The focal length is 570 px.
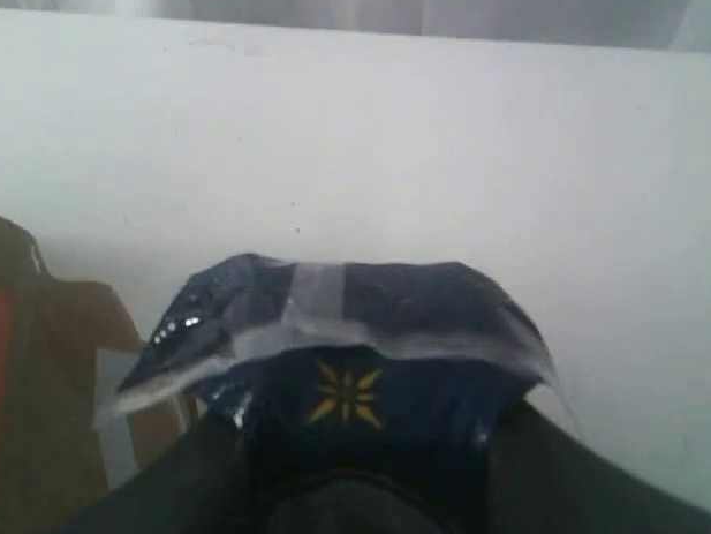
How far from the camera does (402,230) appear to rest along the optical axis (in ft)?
1.322

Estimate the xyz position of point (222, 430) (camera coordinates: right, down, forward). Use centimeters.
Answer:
(-2.0, 2.5, 8.8)

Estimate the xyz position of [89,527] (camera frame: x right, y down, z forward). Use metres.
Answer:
(-0.029, 0.029, 0.065)

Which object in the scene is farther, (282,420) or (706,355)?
(706,355)

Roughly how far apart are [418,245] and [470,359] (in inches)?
12.45

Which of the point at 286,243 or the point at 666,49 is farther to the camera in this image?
the point at 666,49

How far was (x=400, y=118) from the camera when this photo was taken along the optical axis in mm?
459

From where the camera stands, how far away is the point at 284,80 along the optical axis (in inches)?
18.99

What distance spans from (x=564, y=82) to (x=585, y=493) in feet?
1.561

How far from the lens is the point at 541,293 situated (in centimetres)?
37.6

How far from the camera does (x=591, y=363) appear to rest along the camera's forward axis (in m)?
0.351

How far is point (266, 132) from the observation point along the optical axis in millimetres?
452

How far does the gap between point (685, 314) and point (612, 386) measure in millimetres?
75

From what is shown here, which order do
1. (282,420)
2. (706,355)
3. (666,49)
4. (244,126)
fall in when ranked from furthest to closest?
(666,49), (244,126), (706,355), (282,420)

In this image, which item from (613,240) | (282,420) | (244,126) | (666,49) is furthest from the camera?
(666,49)

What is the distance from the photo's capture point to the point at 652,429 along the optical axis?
33.1 cm

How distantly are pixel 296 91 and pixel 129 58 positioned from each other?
15.5cm

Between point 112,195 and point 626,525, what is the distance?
422 millimetres

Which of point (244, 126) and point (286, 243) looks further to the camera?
point (244, 126)

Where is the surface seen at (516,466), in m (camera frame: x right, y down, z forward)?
(0.021, 0.026, 0.075)

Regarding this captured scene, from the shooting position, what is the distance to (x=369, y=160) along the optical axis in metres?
0.436

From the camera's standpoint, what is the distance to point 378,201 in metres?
0.416

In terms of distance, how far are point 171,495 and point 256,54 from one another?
1.587ft
